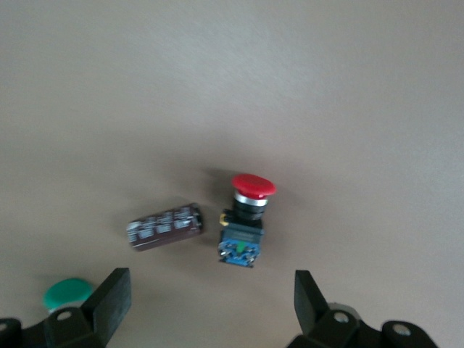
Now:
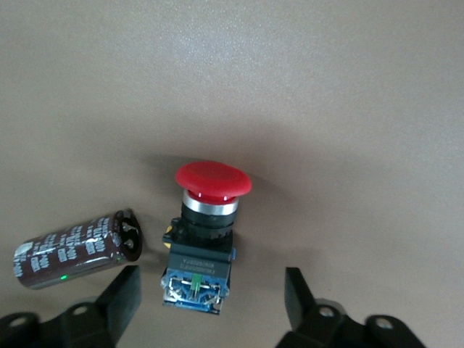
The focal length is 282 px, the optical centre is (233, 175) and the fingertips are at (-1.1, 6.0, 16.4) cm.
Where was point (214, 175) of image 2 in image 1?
[254, 181]
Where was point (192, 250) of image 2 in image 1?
[239, 226]
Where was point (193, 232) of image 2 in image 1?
[241, 215]
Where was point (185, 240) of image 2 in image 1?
[235, 220]
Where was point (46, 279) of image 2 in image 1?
[147, 244]
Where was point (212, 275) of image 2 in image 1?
[251, 242]
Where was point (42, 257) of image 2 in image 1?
[146, 230]
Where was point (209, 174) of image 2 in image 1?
[251, 181]
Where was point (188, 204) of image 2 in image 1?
[238, 198]
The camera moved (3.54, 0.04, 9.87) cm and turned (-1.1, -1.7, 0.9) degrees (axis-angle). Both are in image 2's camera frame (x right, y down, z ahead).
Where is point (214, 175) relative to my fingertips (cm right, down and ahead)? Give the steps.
Same point in image 1: (254, 181)
Lens distortion: small
Corrected for the turn = (254, 181) rotated by (1.1, 1.7, -0.9) degrees = (262, 175)
Parallax in x = 262 − 214 = 48 px
Pixels from centre = 262 − 233 = 29 px
Depth = (focal length × move right − pixels from centre × move ahead) / parallax = (282 × 3.54 − 29 × 9.87) / 48 = (998.28 − 286.23) / 48 = 712.05 / 48 = 14.8 cm
Right of the camera = (x − centre x) × depth / focal length = (214 − 233) × 14.8 / 282 = -1.0 cm
Down from the camera = (y − centre y) × depth / focal length = (175 − 175) × 14.8 / 282 = 0.0 cm
Offset = (right, down, depth) − fingertips = (-1.0, 0.0, 14.8) − (-1.1, 6.0, 16.4) = (0.1, -6.0, -1.6) cm
Between the fingers? no
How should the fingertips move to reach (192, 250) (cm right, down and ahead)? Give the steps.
Same point in image 1: (239, 226)
Lens distortion: small
Corrected for the turn = (239, 226) rotated by (1.1, 1.7, -0.9) degrees = (248, 220)
Parallax in x = 248 − 192 = 56 px
Pixels from centre = 248 − 233 = 15 px
Depth = (focal length × move right − pixels from centre × move ahead) / parallax = (282 × 3.54 − 15 × 9.87) / 56 = (998.28 − 148.05) / 56 = 850.23 / 56 = 15.2 cm
Right of the camera = (x − centre x) × depth / focal length = (192 − 233) × 15.2 / 282 = -2.2 cm
Down from the camera = (y − centre y) × depth / focal length = (250 − 175) × 15.2 / 282 = 4.0 cm
Offset = (right, down, depth) − fingertips = (-2.2, 4.0, 15.2) − (-1.1, 6.0, 16.4) = (-1.1, -2.0, -1.2) cm
Between the fingers? no
